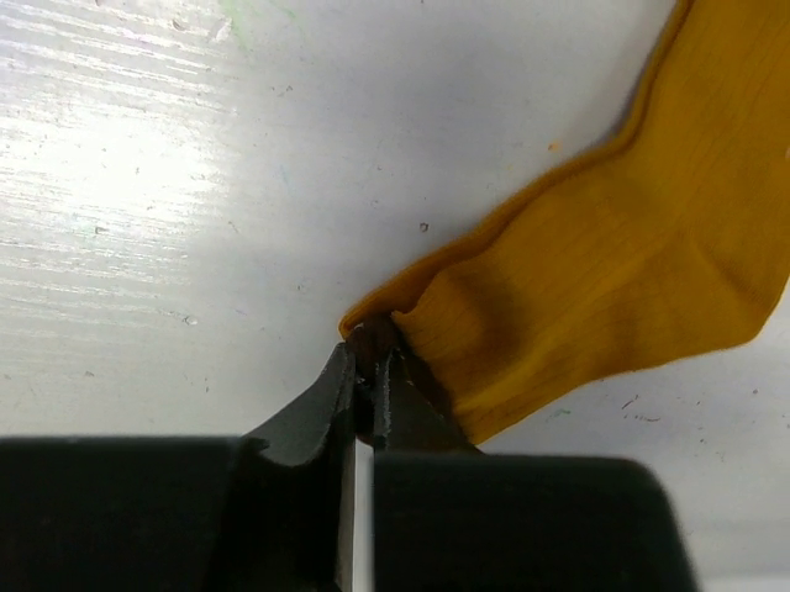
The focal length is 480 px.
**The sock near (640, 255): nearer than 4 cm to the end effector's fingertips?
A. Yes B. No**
B.

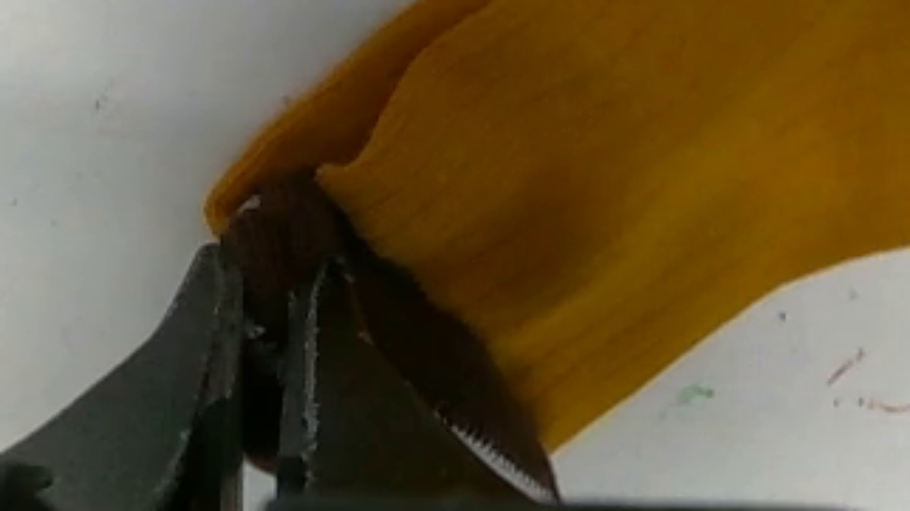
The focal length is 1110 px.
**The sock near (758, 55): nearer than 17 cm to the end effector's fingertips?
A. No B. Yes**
B.

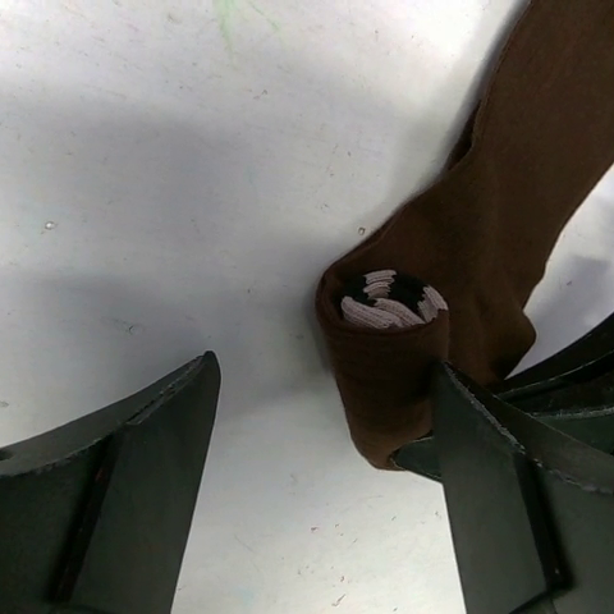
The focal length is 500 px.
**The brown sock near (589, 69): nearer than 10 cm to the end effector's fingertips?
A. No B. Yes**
A.

